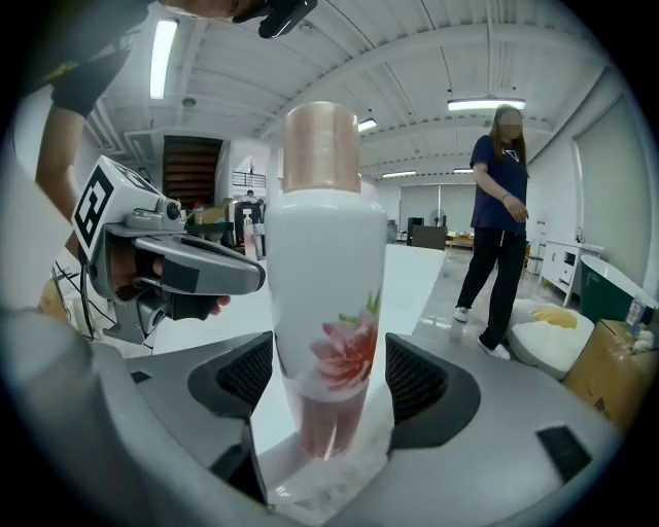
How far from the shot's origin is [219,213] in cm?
247.0

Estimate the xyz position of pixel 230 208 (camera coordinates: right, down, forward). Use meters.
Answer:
(-2.016, -1.034, 2.703)

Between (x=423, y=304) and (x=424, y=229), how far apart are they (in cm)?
208.7

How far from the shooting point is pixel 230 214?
108.47 inches

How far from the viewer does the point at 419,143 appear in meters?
3.02

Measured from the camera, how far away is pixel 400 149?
138.19 inches

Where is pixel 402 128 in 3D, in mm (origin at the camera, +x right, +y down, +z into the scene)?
(1487, -2748, 2469)

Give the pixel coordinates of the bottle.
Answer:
[324, 269]

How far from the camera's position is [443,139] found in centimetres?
258.9

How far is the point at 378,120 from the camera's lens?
2.37m

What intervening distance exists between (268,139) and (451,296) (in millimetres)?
4371

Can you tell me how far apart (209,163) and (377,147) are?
13.893ft

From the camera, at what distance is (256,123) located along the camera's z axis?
2279 mm

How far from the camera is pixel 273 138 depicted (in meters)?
2.84
